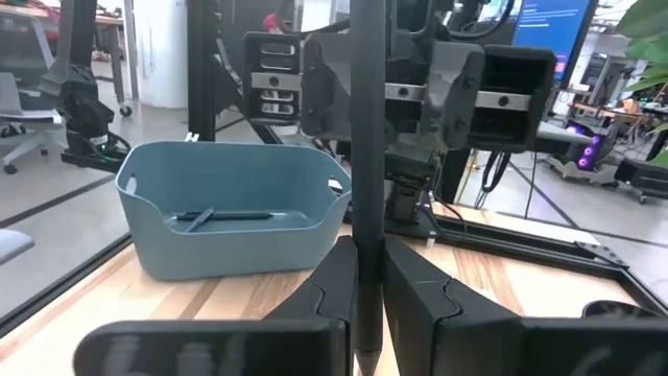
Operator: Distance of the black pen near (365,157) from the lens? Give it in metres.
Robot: 0.10
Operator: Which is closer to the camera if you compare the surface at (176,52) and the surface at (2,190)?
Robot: surface at (2,190)
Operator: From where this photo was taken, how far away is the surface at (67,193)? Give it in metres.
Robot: 2.15
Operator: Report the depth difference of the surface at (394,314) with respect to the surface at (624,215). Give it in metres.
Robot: -3.27
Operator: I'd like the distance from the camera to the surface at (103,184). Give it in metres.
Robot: 2.35
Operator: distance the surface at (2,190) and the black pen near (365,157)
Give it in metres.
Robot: 2.85
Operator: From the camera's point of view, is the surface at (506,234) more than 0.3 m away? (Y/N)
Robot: Y.
